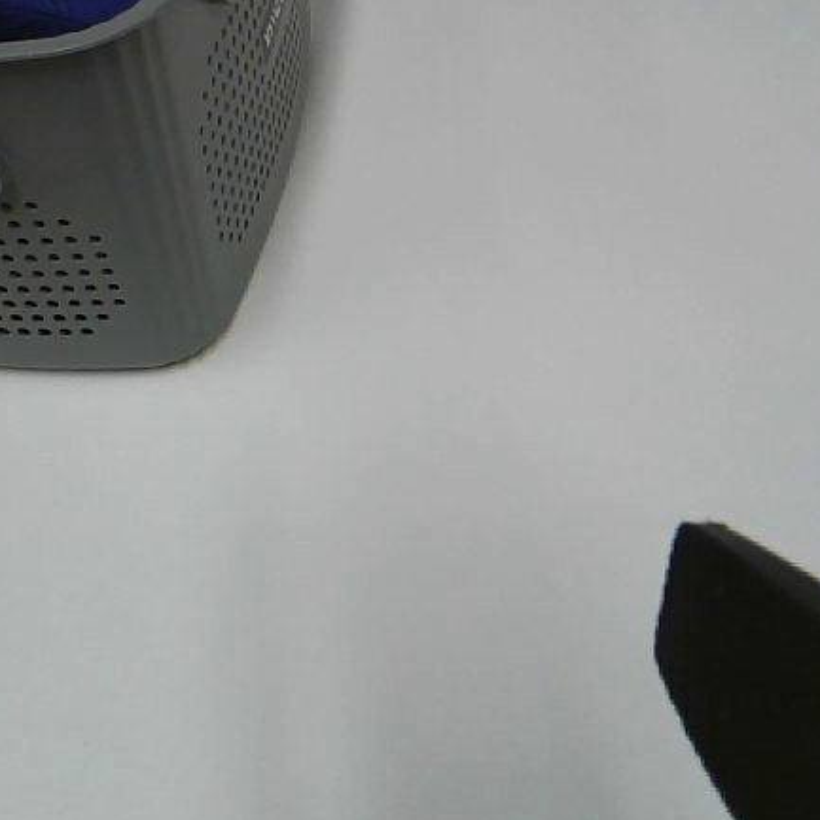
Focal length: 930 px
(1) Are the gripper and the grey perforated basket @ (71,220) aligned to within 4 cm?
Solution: Nope.
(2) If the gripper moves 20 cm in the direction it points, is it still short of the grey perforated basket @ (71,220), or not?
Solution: Yep.
